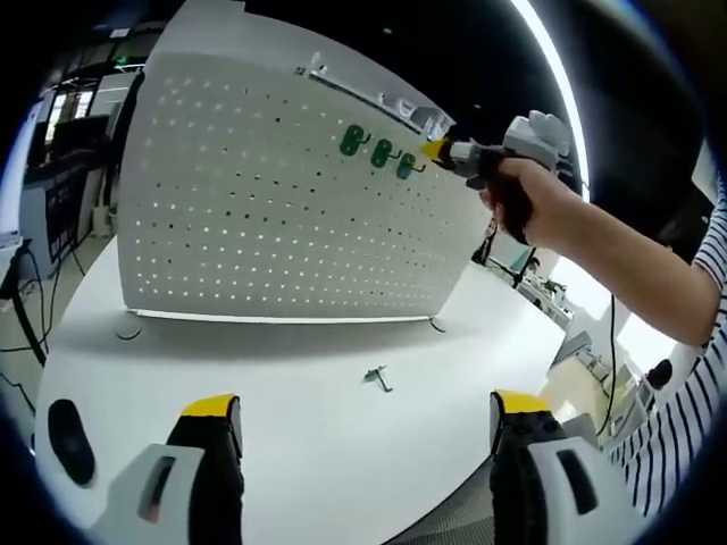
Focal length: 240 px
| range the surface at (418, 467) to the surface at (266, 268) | 35.5 cm |
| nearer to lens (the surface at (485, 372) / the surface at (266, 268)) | The surface at (266, 268) |
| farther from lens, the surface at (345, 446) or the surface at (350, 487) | The surface at (345, 446) |
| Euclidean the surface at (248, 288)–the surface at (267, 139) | 21.7 cm |
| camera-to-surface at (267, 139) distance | 23.2 cm |
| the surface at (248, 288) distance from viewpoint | 33.5 cm |
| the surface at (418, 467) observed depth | 24.6 cm |
